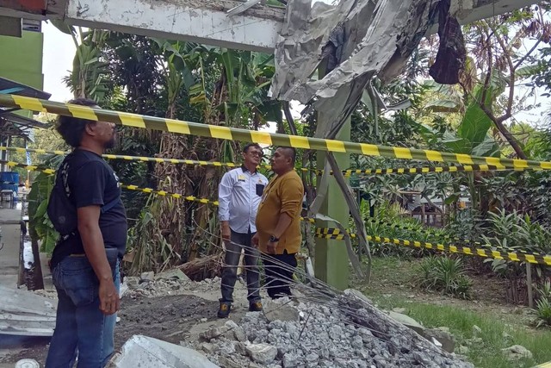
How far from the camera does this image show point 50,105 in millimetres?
2342

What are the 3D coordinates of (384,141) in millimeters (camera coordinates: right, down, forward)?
(1999, -774, 10125)

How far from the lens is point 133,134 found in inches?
352

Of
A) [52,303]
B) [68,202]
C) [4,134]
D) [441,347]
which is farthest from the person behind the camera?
[4,134]

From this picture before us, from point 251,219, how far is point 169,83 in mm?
4086

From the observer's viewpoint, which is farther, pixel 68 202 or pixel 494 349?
pixel 494 349

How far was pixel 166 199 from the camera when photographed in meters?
7.83

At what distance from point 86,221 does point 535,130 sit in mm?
9569

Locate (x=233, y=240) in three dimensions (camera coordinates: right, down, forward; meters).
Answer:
(-0.40, 0.53, 5.22)

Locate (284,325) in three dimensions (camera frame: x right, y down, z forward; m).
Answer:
(0.07, 1.04, 4.05)

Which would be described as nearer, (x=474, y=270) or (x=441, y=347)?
(x=441, y=347)

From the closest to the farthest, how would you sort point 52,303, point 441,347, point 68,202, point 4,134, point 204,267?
point 68,202
point 441,347
point 52,303
point 204,267
point 4,134

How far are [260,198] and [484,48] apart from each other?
211 inches

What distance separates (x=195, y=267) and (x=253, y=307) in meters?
2.75

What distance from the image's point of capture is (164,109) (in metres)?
9.38

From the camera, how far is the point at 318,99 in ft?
13.3

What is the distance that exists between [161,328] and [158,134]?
14.8 feet

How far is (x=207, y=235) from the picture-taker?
789 cm

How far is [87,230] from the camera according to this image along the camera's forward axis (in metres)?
2.38

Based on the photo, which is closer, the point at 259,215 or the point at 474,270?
the point at 259,215

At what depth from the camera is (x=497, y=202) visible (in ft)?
27.6

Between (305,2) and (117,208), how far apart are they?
3056 mm

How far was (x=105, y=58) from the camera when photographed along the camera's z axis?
959cm
